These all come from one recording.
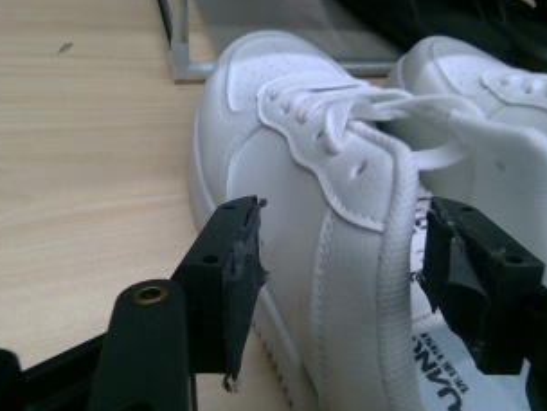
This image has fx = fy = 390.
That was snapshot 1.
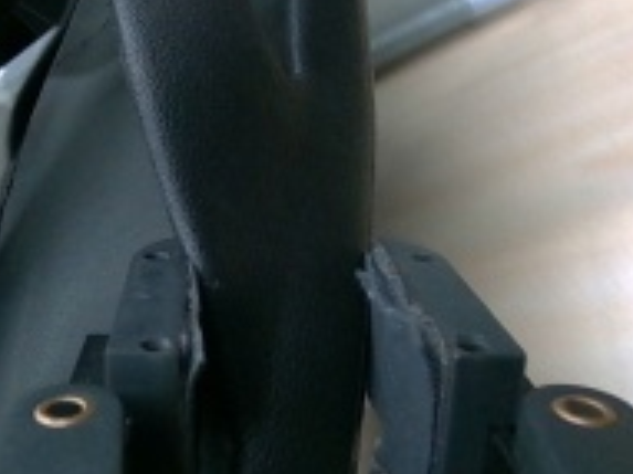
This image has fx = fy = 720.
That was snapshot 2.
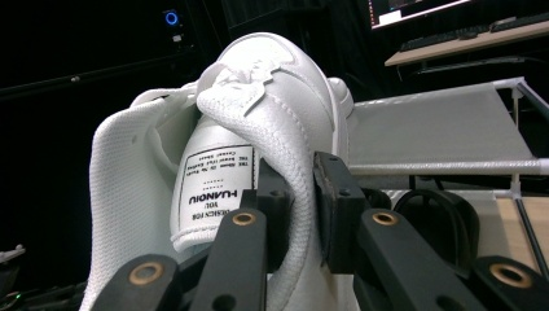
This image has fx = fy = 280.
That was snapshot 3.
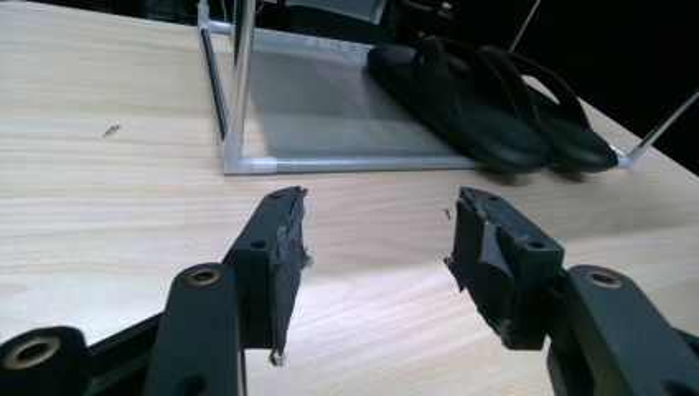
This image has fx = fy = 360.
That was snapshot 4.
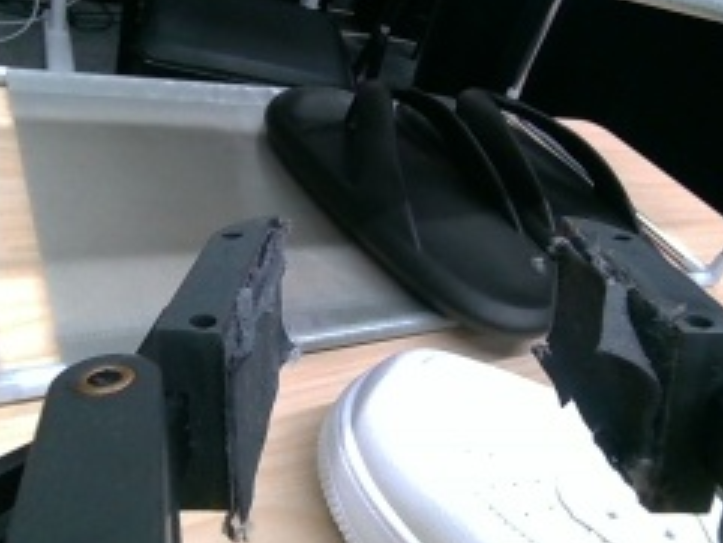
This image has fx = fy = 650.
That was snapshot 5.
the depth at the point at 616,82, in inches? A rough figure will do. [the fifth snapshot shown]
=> approximately 50 inches
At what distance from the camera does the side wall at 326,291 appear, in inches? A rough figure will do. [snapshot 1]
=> approximately 4 inches
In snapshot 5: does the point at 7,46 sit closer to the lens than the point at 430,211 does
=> no
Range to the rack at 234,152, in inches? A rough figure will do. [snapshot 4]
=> approximately 9 inches
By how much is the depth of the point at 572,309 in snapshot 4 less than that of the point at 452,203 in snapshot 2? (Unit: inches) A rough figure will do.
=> 6 inches
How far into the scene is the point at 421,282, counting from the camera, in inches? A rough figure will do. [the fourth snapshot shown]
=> approximately 9 inches
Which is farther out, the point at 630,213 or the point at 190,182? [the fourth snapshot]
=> the point at 630,213
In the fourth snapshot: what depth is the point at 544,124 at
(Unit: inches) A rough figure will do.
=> approximately 15 inches
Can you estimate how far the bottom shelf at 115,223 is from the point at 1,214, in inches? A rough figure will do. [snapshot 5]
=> approximately 2 inches
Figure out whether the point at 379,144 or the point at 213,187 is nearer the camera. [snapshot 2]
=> the point at 213,187
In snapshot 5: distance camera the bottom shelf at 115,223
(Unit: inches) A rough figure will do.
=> approximately 13 inches
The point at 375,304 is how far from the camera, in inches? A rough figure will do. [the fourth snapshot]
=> approximately 8 inches
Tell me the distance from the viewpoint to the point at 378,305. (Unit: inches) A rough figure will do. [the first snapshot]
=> approximately 3 inches
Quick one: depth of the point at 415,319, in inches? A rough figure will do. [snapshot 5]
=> approximately 13 inches
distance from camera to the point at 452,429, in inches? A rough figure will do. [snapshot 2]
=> approximately 3 inches
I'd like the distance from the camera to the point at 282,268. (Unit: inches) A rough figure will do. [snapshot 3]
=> approximately 3 inches
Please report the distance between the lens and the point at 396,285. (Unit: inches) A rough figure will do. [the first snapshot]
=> approximately 3 inches
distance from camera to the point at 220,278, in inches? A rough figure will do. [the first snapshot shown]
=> approximately 3 inches
